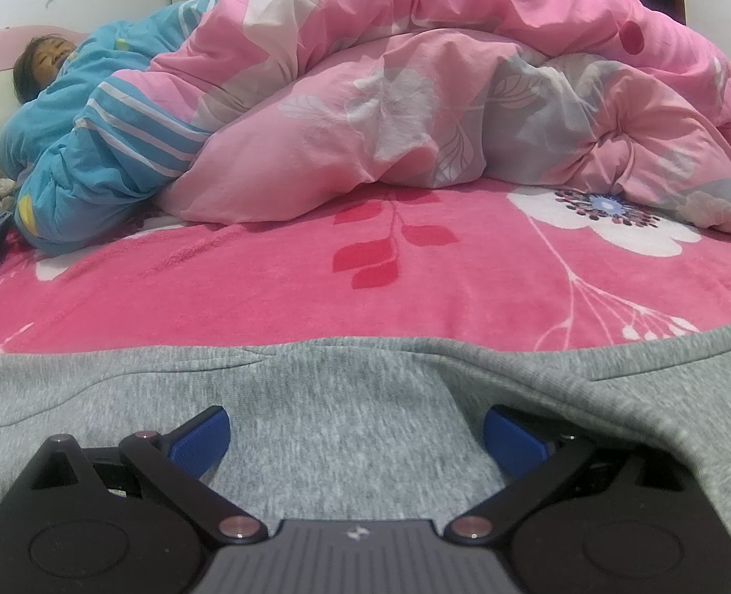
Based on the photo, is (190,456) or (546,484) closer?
(546,484)

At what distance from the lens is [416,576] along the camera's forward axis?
0.049m

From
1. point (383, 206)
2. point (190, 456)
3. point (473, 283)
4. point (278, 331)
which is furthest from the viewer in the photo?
point (383, 206)

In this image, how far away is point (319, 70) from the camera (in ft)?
1.166

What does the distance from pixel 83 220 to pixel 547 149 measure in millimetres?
520

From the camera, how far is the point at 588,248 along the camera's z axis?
302 millimetres

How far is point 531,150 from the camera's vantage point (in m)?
0.400

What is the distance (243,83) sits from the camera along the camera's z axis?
0.350 m

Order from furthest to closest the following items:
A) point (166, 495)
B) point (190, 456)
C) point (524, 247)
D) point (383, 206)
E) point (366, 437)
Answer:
point (383, 206) > point (524, 247) > point (366, 437) > point (190, 456) > point (166, 495)

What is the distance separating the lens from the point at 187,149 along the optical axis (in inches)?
14.41

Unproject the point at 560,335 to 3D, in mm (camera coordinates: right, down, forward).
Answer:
(110, 21, 202)

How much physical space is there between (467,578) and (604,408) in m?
0.063

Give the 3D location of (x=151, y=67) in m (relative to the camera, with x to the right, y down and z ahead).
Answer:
(-0.249, -0.276, 0.357)

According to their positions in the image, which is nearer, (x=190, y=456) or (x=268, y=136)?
(x=190, y=456)

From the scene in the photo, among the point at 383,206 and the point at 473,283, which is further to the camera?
the point at 383,206

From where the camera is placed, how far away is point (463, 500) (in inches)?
4.13

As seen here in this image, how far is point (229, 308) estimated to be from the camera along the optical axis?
245mm

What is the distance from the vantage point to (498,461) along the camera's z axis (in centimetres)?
11.2

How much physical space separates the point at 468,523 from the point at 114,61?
2.105ft

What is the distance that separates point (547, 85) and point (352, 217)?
0.888 feet

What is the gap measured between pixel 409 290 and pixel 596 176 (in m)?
0.331

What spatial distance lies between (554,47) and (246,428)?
0.509 metres

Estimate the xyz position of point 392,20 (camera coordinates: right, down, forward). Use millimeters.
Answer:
(32, -308, 358)
